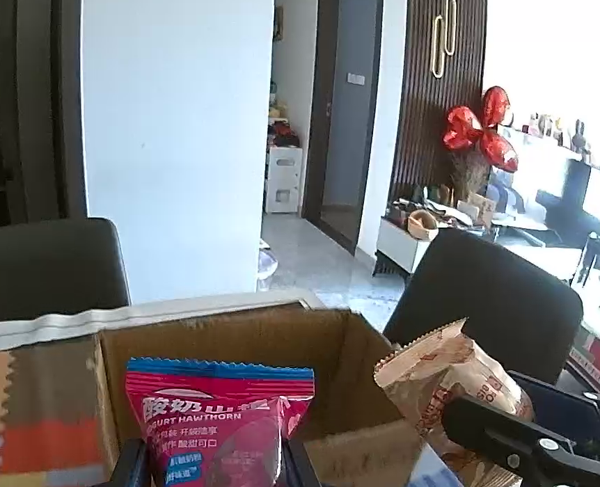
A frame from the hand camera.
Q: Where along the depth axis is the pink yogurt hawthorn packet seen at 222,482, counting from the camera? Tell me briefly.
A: Maybe 9 cm.
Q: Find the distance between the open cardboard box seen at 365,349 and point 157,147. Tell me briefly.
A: approx 112 cm
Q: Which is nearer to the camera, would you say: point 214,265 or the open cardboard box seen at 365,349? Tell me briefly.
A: The open cardboard box seen at 365,349, it seems.
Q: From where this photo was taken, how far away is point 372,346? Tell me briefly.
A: 37 cm.
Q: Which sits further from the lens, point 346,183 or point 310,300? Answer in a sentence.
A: Point 346,183 sits farther back.
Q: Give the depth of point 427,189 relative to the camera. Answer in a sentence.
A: It's about 270 cm away.
